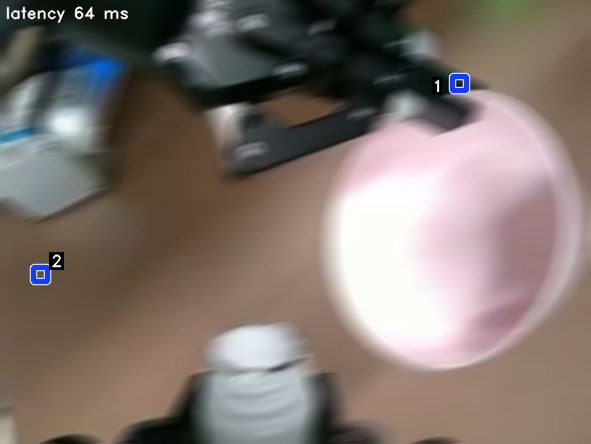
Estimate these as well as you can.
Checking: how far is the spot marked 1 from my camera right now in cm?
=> Its depth is about 23.3 centimeters.
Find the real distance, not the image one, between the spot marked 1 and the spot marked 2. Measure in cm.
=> I'd say 72.0 centimeters.
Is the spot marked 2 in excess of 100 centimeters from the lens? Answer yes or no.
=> no
